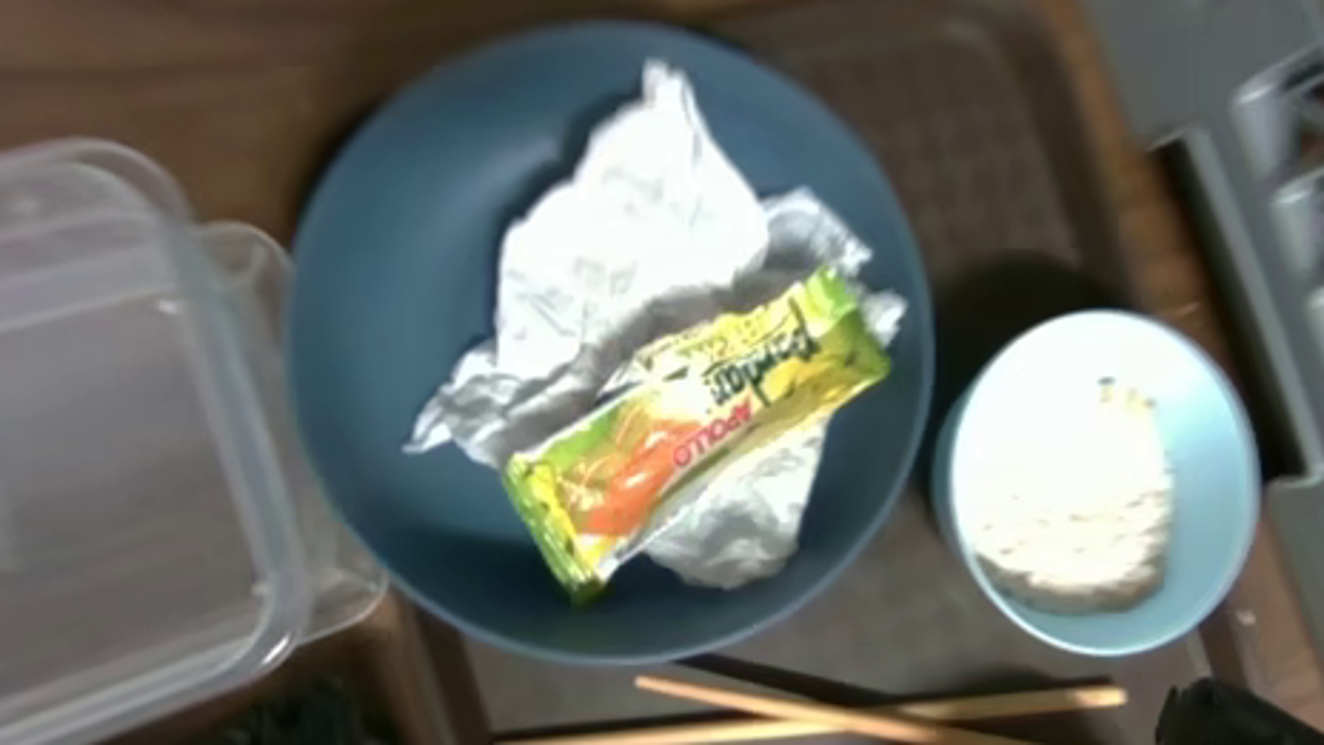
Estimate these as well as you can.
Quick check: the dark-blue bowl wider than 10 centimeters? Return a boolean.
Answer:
true
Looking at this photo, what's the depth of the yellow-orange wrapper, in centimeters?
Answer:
32.2 centimeters
